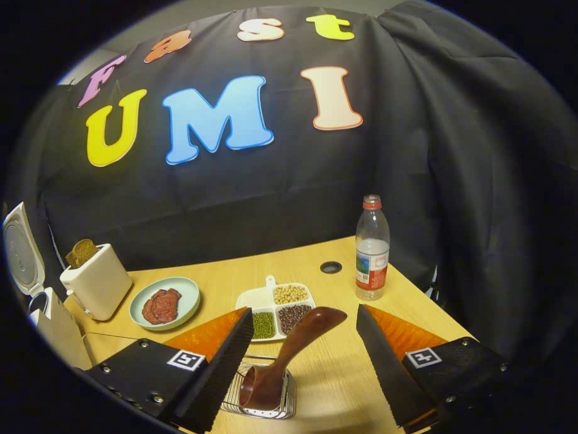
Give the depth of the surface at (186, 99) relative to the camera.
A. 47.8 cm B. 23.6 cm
A
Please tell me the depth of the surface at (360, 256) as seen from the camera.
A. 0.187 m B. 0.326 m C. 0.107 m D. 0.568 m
B
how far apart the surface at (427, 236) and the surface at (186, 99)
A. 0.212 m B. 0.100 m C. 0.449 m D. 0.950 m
D
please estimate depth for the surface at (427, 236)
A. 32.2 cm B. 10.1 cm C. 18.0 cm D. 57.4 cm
D
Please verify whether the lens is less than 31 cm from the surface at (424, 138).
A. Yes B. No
B
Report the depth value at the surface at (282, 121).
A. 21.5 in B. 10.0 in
A
